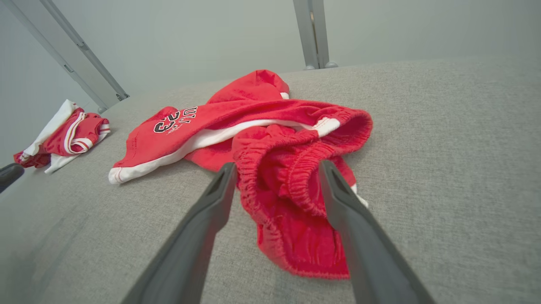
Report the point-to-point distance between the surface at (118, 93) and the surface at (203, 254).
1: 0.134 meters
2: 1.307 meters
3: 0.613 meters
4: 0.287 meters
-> 2
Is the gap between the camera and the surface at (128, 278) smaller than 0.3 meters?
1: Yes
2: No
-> 1
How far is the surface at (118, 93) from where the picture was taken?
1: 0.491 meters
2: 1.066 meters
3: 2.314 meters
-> 2
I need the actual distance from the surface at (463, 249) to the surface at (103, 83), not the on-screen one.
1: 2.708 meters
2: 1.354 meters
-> 2
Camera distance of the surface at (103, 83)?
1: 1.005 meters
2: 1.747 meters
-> 1
